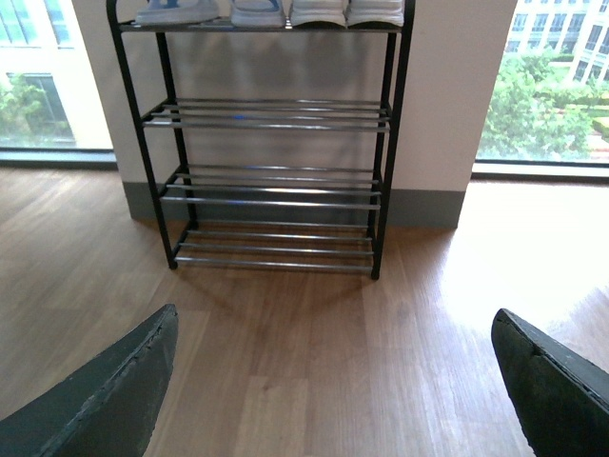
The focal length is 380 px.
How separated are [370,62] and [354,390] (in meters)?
0.687

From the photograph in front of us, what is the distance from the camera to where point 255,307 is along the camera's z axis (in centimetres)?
80.7

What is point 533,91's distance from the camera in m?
1.239

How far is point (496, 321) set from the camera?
9.8cm

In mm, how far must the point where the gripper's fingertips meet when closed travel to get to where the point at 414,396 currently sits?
615

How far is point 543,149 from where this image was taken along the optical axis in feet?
4.348

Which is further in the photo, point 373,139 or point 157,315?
point 373,139

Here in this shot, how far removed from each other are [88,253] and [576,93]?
1.556 metres

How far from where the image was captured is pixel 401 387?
647 millimetres

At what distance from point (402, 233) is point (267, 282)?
411 mm

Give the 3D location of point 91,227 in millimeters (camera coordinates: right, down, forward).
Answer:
(-603, -17, 1066)

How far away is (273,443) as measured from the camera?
57.2 centimetres

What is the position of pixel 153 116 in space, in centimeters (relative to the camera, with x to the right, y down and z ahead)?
(-32.1, -24.7, 80.1)

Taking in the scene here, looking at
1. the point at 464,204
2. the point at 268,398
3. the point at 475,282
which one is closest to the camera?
the point at 268,398

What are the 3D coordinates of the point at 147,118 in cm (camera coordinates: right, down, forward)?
(-32.7, -23.8, 78.5)

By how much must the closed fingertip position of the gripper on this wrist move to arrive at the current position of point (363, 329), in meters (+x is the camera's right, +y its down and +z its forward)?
(0.110, 0.170, 0.652)

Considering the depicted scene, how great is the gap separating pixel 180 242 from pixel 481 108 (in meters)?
0.809

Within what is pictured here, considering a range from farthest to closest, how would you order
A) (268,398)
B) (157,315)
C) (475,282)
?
(475,282)
(268,398)
(157,315)

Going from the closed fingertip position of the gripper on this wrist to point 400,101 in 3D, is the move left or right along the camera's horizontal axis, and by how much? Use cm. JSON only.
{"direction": "right", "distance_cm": 16.0}

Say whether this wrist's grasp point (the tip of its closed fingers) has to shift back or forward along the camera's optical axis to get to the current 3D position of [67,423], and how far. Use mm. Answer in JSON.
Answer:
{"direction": "back", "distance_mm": 40}

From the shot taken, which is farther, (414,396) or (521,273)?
(521,273)

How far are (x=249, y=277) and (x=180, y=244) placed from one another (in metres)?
0.210

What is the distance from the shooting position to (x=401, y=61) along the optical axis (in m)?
0.617

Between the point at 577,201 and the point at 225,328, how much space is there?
1.173 meters

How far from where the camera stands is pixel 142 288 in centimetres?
85.0

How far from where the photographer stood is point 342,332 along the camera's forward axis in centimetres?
74.8

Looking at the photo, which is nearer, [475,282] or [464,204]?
[475,282]
